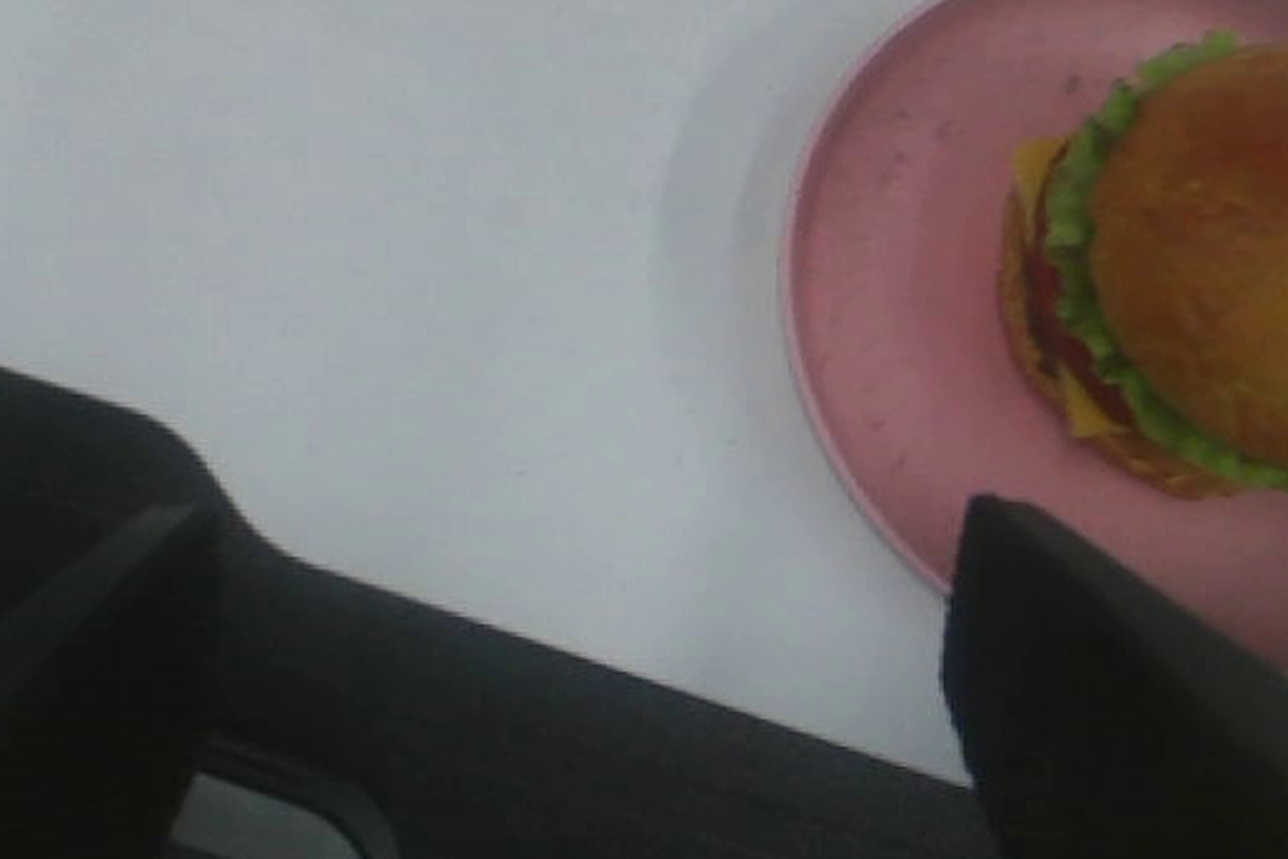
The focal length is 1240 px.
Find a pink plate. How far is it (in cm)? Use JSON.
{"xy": [927, 418], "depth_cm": 35.6}
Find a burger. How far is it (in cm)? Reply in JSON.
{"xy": [1194, 280], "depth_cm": 28.3}
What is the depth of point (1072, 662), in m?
0.10
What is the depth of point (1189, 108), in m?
0.30
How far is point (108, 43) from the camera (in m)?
0.38
